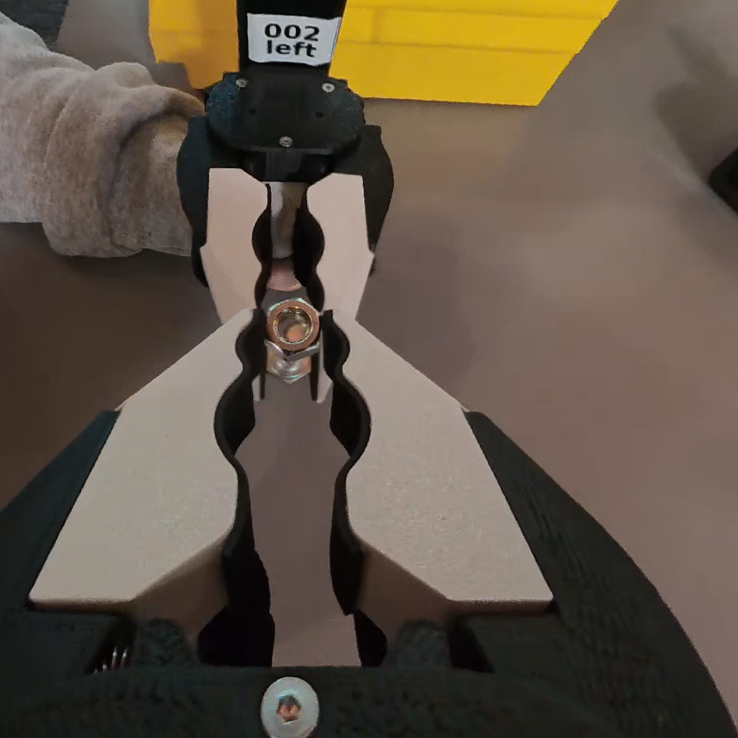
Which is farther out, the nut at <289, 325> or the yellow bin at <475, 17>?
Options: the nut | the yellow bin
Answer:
the yellow bin
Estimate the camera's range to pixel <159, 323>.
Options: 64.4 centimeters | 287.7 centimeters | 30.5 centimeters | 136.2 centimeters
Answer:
30.5 centimeters
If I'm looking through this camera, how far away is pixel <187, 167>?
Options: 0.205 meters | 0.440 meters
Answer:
0.205 meters
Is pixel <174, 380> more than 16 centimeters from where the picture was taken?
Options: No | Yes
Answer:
No
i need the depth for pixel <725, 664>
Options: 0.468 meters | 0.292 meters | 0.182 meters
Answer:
0.292 meters
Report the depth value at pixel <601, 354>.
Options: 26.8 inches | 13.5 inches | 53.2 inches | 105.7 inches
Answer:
13.5 inches
